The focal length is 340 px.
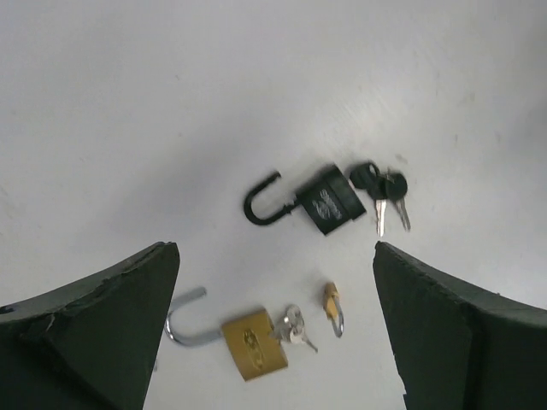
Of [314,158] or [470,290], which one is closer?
[470,290]

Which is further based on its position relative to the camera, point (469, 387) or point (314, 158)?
point (314, 158)

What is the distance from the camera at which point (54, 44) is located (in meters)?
0.320

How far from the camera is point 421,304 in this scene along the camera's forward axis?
99 millimetres

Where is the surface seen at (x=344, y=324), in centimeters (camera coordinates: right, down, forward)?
(7.6, 12.5, 36.0)

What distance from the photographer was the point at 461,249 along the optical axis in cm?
34.6

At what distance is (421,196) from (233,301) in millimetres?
223

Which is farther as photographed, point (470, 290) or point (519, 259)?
point (519, 259)

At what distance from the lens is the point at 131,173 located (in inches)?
13.32

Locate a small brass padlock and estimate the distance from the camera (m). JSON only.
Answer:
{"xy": [332, 308], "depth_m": 0.335}

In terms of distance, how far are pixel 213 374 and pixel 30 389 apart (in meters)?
0.341

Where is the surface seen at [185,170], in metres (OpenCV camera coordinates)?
(-0.089, -0.038, 0.337)

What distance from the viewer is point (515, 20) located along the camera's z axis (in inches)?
12.28

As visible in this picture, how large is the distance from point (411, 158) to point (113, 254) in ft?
1.059

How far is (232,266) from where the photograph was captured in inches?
13.85

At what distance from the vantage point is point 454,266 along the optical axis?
0.349 m

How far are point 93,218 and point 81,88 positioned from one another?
0.426 feet

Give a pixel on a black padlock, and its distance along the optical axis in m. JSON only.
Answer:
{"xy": [329, 203], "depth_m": 0.313}

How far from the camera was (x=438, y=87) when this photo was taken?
0.322m
